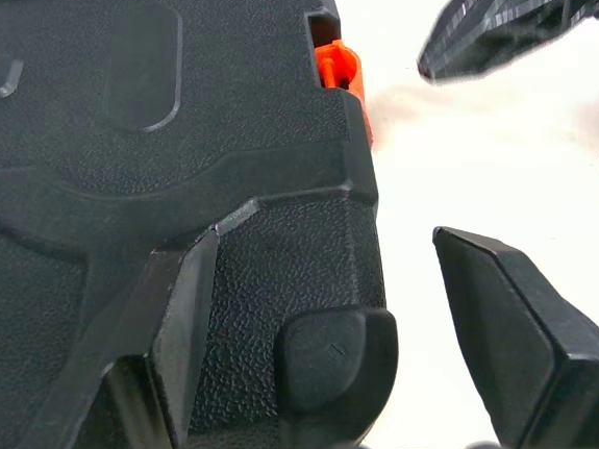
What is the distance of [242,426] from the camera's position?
88mm

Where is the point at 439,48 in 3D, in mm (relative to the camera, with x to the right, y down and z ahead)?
(41, -51, 119)

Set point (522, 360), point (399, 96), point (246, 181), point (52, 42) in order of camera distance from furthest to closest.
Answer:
1. point (399, 96)
2. point (52, 42)
3. point (246, 181)
4. point (522, 360)

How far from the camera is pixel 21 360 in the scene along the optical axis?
91mm

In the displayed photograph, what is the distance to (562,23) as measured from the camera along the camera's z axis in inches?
4.39

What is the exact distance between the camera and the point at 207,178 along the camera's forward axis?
0.115 m

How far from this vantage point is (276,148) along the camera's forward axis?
4.72 inches

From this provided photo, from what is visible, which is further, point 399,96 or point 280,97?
point 399,96

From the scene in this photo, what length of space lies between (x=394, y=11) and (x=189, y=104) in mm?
148

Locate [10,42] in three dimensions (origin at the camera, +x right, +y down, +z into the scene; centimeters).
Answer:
(-10.1, -6.4, 14.1)

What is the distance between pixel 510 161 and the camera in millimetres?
177

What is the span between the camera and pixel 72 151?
0.119 m

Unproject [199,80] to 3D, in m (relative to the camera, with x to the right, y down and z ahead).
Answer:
(-0.032, -0.047, 0.132)

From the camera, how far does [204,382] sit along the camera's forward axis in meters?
0.090

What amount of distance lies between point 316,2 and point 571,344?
0.139 meters

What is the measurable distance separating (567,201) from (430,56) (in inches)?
3.64

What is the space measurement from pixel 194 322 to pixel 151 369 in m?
0.023

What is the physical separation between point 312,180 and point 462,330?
2.11 inches

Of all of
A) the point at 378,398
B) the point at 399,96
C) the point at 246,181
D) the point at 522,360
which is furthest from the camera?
the point at 399,96

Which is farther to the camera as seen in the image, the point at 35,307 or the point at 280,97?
the point at 280,97

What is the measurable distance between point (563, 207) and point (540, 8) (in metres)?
0.092

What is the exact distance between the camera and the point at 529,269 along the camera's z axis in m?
0.074

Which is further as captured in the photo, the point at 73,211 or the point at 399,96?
the point at 399,96
